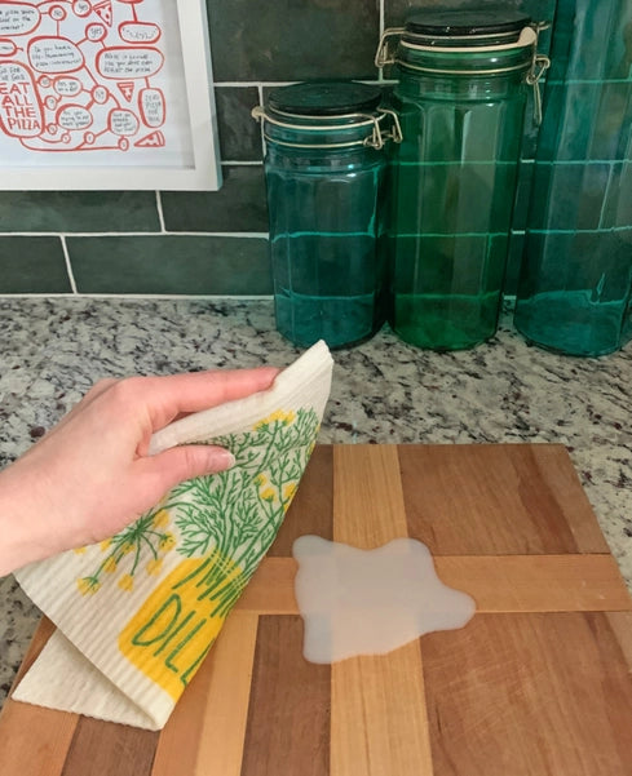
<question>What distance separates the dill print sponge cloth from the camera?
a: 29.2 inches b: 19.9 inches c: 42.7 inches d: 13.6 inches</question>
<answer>b</answer>
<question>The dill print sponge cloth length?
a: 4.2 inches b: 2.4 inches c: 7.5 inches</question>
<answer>c</answer>
